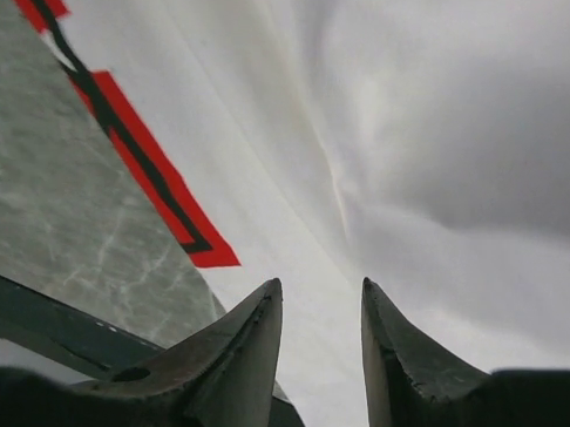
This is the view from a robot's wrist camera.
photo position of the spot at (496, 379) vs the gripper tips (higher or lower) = lower
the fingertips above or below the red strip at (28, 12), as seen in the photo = below
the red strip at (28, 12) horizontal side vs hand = left
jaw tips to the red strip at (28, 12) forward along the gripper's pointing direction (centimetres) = 8.7
